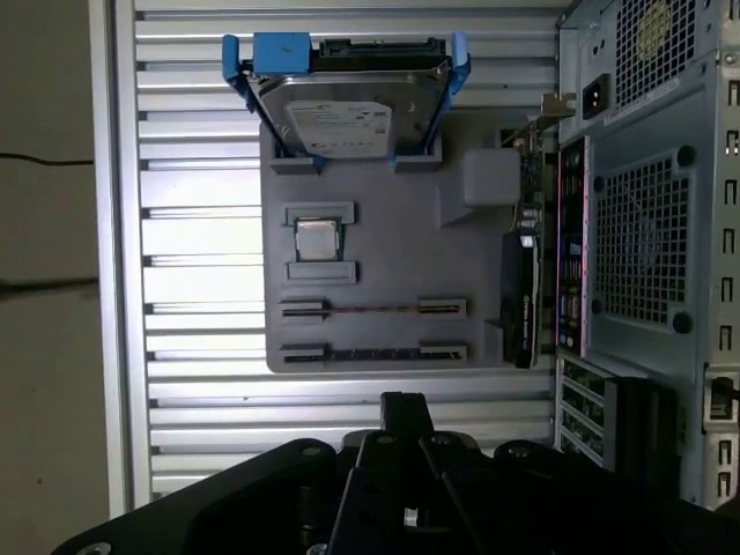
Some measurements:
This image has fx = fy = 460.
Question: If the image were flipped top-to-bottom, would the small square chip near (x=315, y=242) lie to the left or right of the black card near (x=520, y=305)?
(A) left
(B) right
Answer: A

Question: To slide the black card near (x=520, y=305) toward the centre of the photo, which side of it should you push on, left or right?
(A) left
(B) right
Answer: B

